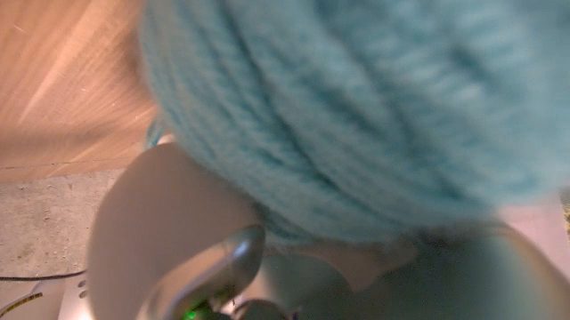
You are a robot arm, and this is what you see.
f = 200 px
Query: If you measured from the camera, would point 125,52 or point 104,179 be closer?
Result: point 125,52
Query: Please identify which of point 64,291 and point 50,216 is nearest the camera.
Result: point 64,291
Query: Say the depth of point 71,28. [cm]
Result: 13.0 cm
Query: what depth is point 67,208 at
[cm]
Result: 66.3 cm
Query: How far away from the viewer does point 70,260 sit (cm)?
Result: 65.7 cm
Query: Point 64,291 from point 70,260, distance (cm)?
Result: 63.9 cm
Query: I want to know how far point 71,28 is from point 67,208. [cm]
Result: 81.5 cm
